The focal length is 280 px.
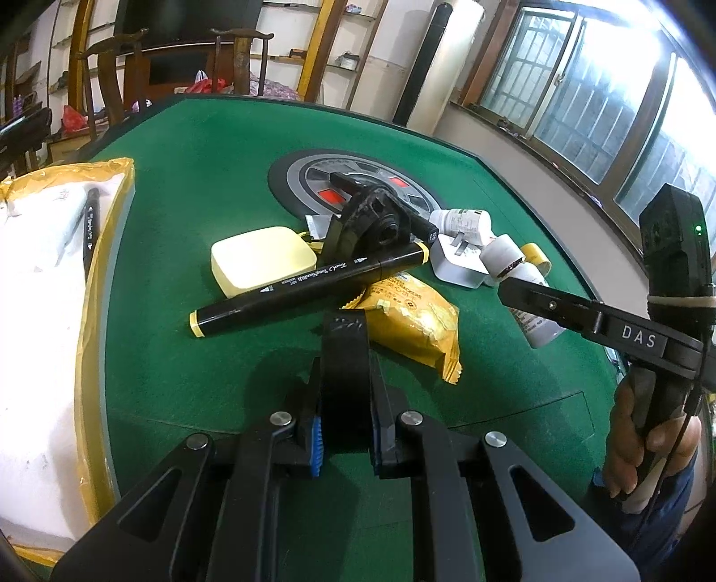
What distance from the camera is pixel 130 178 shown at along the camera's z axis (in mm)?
183

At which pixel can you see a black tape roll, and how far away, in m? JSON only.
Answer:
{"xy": [346, 353], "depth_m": 0.105}

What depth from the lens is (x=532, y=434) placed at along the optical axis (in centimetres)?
15.8

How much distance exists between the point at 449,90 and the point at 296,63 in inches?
45.16

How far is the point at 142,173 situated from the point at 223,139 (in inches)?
5.58

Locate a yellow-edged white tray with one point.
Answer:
[44,291]

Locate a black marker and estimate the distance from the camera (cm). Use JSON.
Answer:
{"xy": [308, 287], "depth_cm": 15.4}

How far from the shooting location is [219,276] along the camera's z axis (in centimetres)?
16.0

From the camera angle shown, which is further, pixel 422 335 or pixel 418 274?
pixel 418 274

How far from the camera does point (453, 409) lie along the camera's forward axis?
0.160 meters

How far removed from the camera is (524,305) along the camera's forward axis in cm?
15.0

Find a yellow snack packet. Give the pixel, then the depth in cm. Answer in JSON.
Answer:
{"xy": [411, 318], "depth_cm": 15.9}

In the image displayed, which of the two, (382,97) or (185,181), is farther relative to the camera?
(382,97)

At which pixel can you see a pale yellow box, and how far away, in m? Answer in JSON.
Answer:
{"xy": [262, 260], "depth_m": 0.170}

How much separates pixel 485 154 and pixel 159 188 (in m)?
1.819

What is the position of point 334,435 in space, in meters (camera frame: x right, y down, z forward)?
(-0.003, 0.051, 0.092)

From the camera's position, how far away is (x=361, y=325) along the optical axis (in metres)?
0.114

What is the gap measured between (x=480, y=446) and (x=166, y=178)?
0.348 meters

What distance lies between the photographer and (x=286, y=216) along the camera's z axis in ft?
0.808

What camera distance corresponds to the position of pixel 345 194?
11.57 inches

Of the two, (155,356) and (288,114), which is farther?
(288,114)

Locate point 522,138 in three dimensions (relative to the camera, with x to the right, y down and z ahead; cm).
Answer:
(106.3, -93.1, 118.9)
